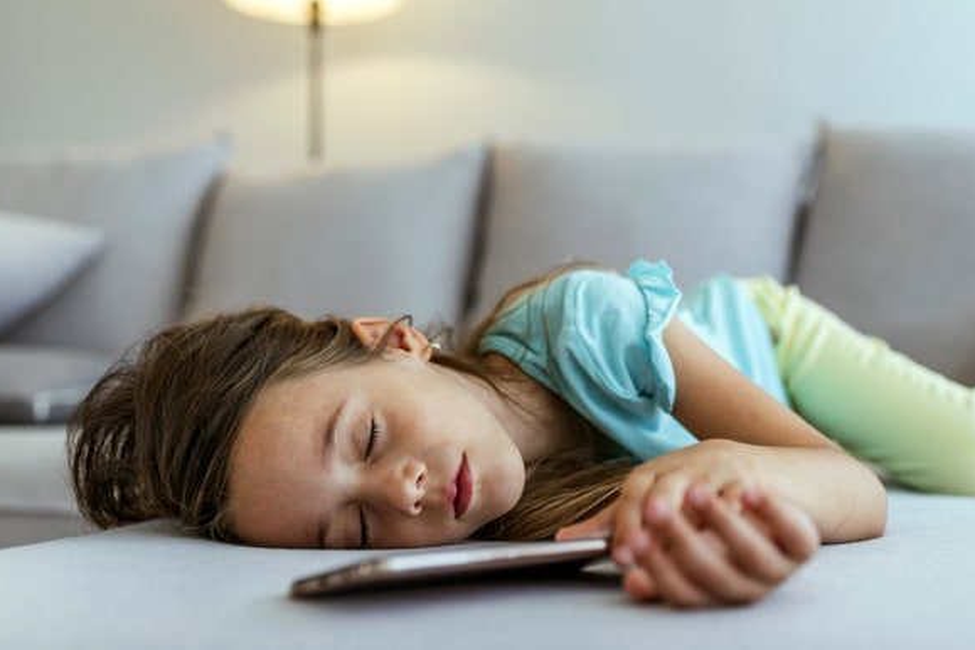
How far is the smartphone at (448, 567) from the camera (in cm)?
67.1
